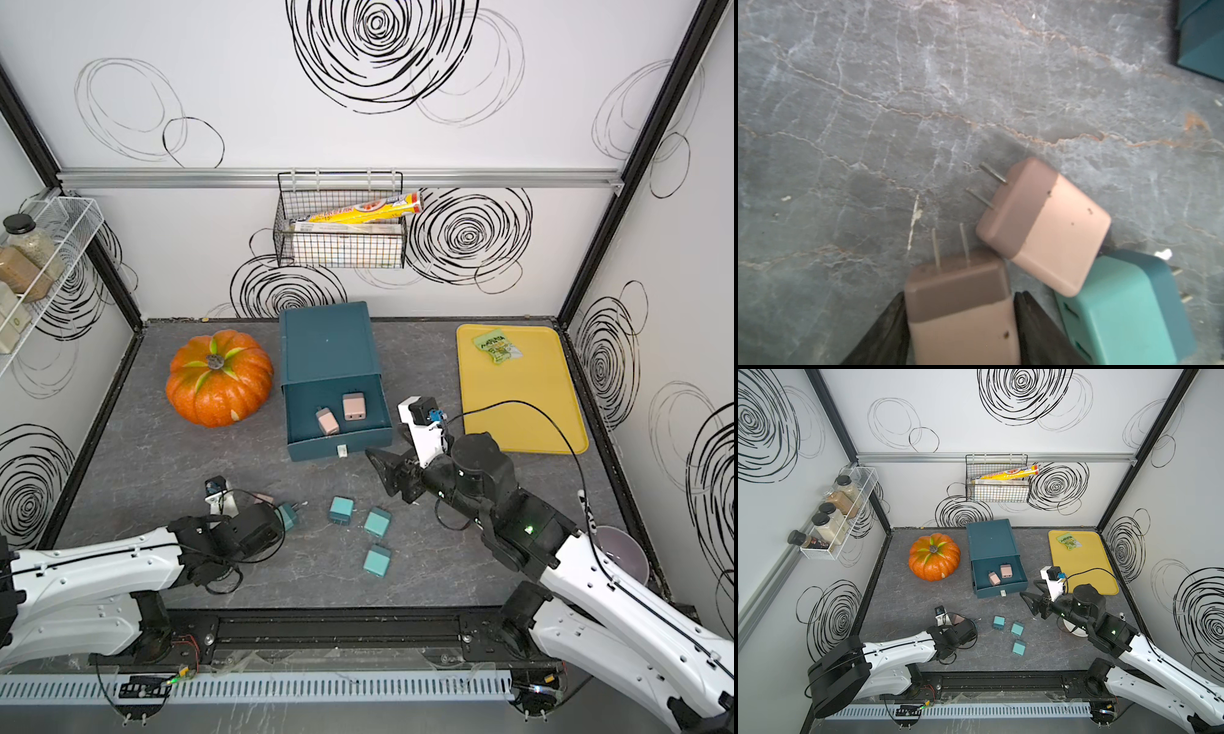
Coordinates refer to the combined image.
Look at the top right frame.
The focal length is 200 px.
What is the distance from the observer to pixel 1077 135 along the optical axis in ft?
0.413

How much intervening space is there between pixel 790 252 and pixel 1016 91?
13.8 centimetres

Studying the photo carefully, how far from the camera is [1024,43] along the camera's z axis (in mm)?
124

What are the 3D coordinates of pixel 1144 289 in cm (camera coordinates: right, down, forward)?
(7.0, 4.3, 9.5)

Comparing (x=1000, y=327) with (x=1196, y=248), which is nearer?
(x=1000, y=327)

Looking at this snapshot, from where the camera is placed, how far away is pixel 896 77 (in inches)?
4.12

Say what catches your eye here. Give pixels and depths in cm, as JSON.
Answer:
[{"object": "table", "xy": [861, 125], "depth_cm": 9.8}, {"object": "dusty pink rounded-cube plastic plug", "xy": [956, 319], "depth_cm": 7.4}]

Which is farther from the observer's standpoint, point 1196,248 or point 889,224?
point 1196,248

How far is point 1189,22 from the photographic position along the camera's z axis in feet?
0.449

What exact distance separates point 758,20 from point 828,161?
7.5cm

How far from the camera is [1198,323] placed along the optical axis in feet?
0.432

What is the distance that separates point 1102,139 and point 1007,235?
3.48 inches

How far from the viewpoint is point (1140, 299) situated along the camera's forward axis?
9.4 centimetres

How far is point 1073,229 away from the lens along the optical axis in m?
0.090

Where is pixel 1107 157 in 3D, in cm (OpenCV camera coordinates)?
(7.4, -1.4, 12.9)

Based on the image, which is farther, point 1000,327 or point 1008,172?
point 1008,172

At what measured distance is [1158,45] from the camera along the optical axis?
5.77 inches

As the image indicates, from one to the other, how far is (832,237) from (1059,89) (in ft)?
0.470
